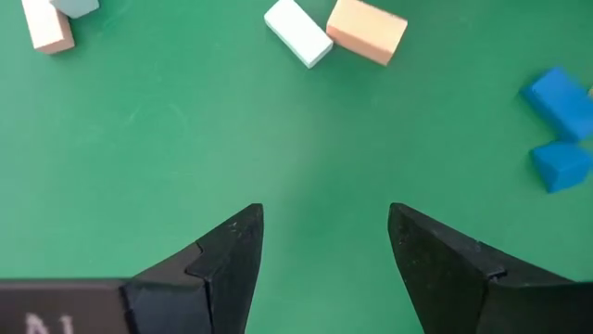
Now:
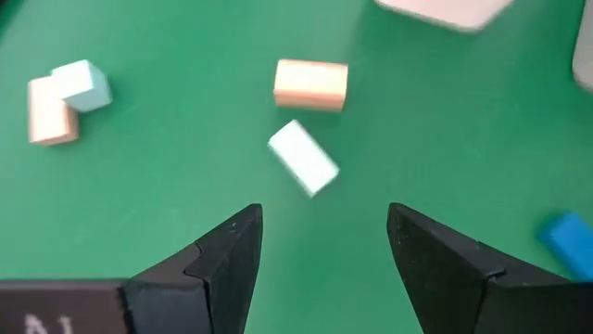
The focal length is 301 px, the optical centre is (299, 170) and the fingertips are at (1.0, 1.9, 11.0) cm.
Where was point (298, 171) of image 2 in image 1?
[293, 43]
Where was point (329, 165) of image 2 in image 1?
[322, 36]
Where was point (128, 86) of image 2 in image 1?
out of view
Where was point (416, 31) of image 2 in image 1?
out of view
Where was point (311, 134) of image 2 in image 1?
[302, 8]
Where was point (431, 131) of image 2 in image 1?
out of view
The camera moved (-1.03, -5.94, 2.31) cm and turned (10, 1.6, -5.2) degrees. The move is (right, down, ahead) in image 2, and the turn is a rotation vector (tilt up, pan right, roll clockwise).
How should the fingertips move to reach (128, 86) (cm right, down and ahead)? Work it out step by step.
In image 1: out of view, so can't triangulate
Depth ≈ 28.7 cm
Right of the camera ≈ -16.5 cm
Down from the camera ≈ -8.0 cm
From the fingertips = (right, down, depth) − fingertips = (-16.5, -8.0, 28.7) − (1.0, 1.9, 11.0) = (-17.5, -9.9, 17.7) cm
Between the fingers? no
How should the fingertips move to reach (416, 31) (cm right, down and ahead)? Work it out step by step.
In image 1: out of view, so can't triangulate
Depth ≈ 29.9 cm
Right of the camera ≈ 11.8 cm
Down from the camera ≈ -13.9 cm
From the fingertips = (right, down, depth) − fingertips = (11.8, -13.9, 29.9) − (1.0, 1.9, 11.0) = (10.8, -15.8, 18.9) cm
Between the fingers? no
